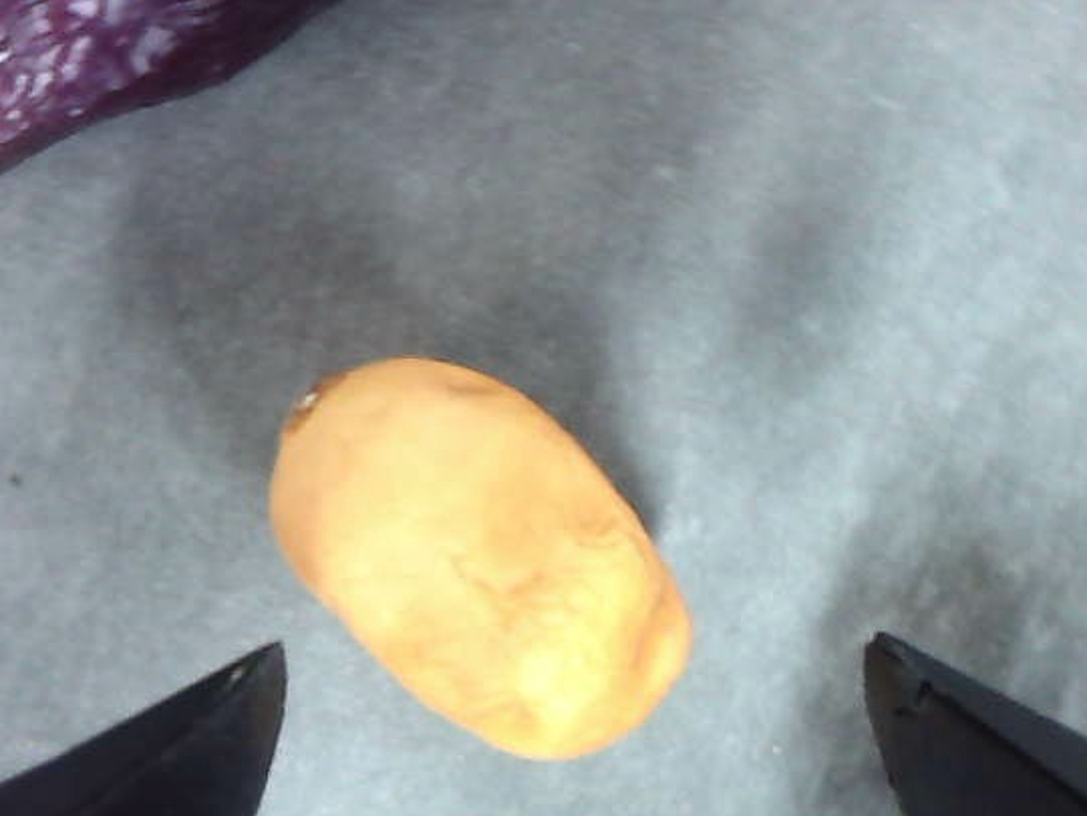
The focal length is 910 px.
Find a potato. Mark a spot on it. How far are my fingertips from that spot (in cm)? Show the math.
Where the fingertips would meet: pixel (578, 667), depth ≈ 13.3 cm
Potato: pixel (476, 557), depth ≈ 15.8 cm
Ahead = object depth − fingertip depth = 15.8 − 13.3 = 2.5 cm
Right of the fingertips ≈ -1.8 cm
Down from the fingertips ≈ -1.4 cm
Straight-line distance = √(ahead² + right² + down²) = √(2.5² + (-1.8)² + (-1.4)²) = 3.4 cm
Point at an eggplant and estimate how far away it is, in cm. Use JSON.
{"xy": [79, 69], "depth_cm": 15.2}
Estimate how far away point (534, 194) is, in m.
0.213
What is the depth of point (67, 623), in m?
0.187
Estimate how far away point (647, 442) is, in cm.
23.2
